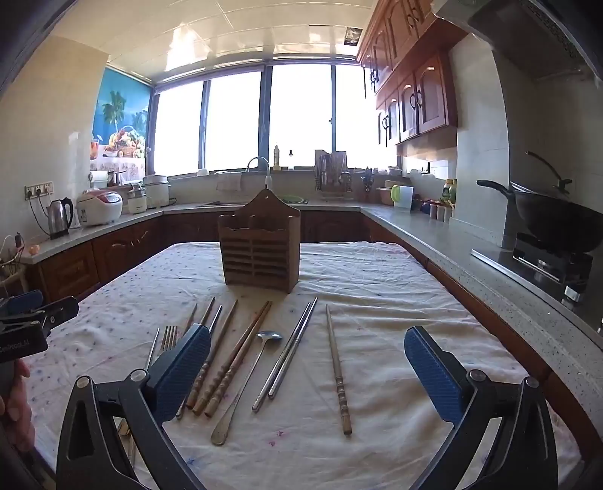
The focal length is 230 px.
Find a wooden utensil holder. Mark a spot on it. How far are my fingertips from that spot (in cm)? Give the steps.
Where the fingertips would meet: at (308, 322), depth ≈ 12.9 cm
Wooden utensil holder: at (258, 237), depth ≈ 40.8 cm
Forward = object depth - fingertip depth = 40.8 - 12.9 = 27.9 cm
Right of the fingertips ≈ -8.6 cm
Down from the fingertips ≈ -7.5 cm
Straight-line distance = sqrt(forward^2 + right^2 + down^2) = sqrt(27.9^2 + (-8.6)^2 + (-7.5)^2) = 30.1 cm
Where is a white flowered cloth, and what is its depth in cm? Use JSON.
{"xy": [377, 291], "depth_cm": 42.7}
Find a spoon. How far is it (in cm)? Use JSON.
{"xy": [221, 432], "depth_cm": 15.2}
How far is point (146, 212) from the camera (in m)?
1.439
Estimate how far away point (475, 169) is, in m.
0.677
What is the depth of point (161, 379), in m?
0.059
